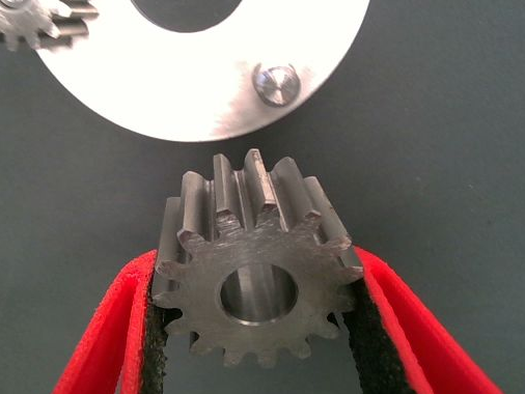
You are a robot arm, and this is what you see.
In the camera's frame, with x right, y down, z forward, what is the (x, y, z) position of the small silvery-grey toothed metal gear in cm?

(0.8, 1.8, 7.6)

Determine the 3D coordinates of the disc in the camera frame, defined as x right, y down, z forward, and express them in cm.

(-1.8, -3.1, 15.8)

